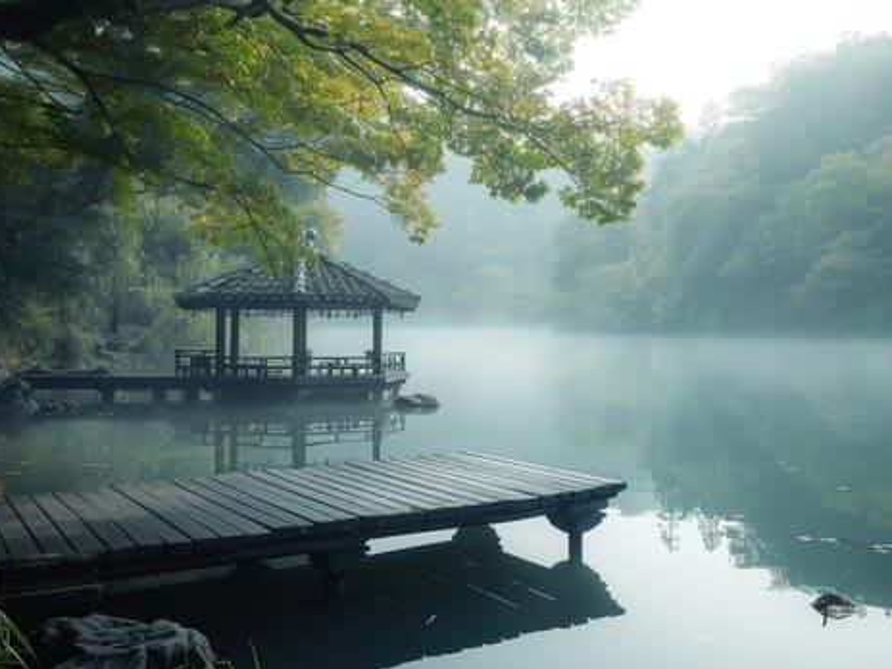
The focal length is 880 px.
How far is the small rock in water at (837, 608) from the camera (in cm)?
612.3
